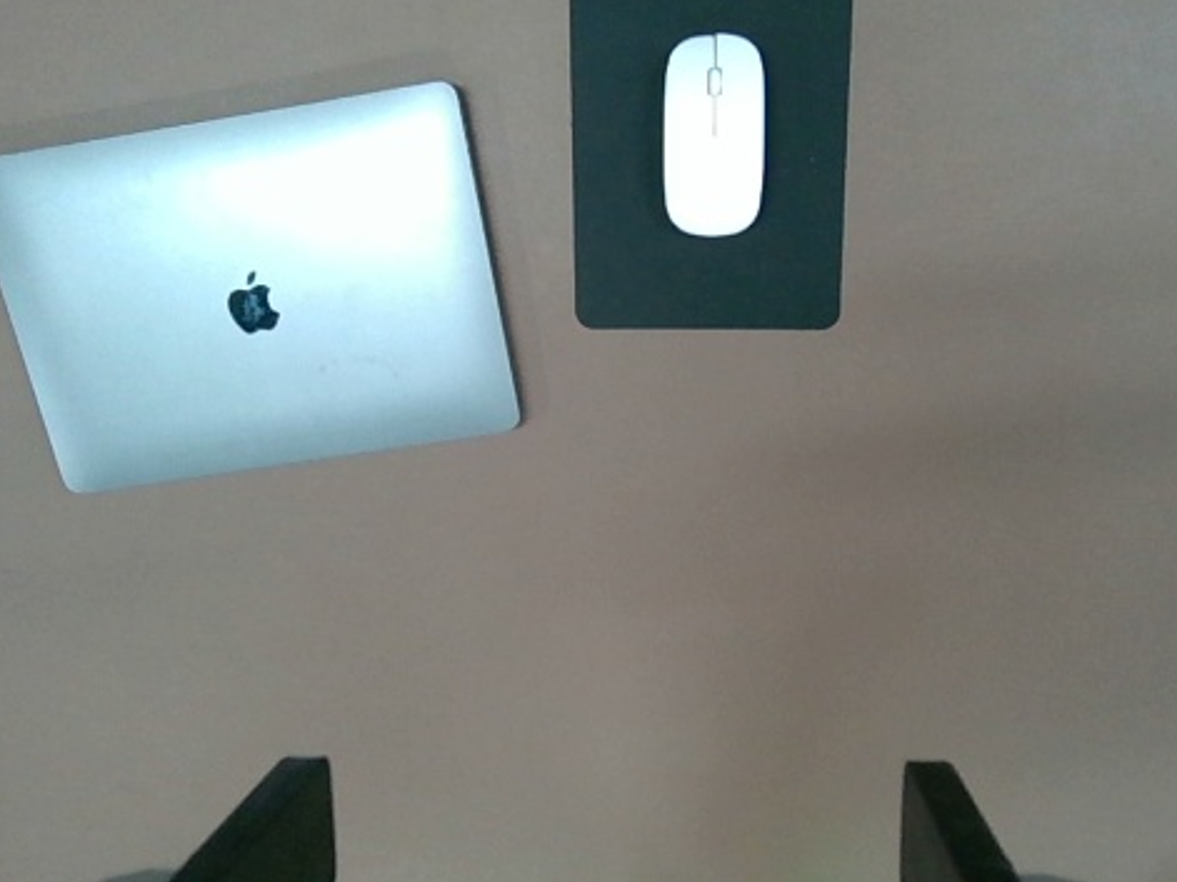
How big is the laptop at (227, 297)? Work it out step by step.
Physical span ≈ 30.6 cm
Edges: (16, 333), (489, 253)
Span in the image = √((489 − 16)² + (333 − 253)²) = 480 px
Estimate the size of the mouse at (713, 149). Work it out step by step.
Physical span ≈ 11.4 cm
Edges: (713, 33), (713, 236)
Span in the image = 236 − 33 = 203 px
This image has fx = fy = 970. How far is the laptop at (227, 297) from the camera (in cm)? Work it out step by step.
Depth = focal length × physical span ÷ span in the image = 970 × 30.6 ÷ 480 = 61.8 cm
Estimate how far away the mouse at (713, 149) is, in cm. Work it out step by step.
Depth = focal length × physical span ÷ span in the image = 970 × 11.4 ÷ 203 = 54.5 cm
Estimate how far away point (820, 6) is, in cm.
56.1
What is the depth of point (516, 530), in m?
0.641
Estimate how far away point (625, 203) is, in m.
0.588
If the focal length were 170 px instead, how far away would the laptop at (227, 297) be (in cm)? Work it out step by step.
Depth = focal length × physical span ÷ span in the image = 170 × 30.6 ÷ 480 = 10.8 cm
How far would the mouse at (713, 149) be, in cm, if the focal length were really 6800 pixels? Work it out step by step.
Depth = focal length × physical span ÷ span in the image = 6800 × 11.4 ÷ 203 = 381.9 cm
